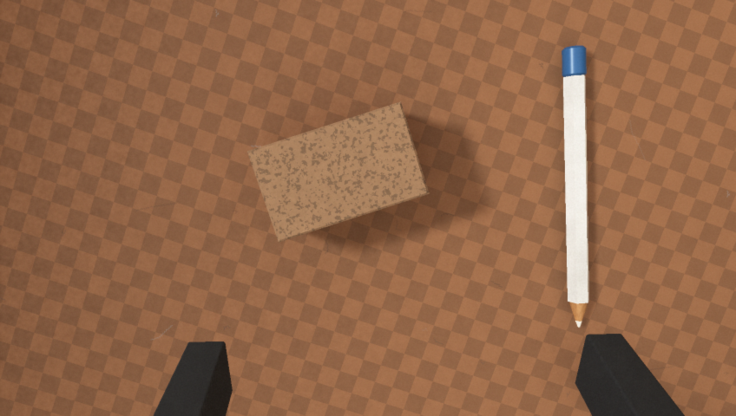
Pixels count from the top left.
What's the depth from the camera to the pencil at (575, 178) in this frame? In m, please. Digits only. 0.238
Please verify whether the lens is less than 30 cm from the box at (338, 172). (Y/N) Y
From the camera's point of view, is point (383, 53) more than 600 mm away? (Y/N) N
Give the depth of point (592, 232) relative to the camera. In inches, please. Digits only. 9.9
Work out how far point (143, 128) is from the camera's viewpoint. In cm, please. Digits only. 23.9
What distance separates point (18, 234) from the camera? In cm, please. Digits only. 24.2
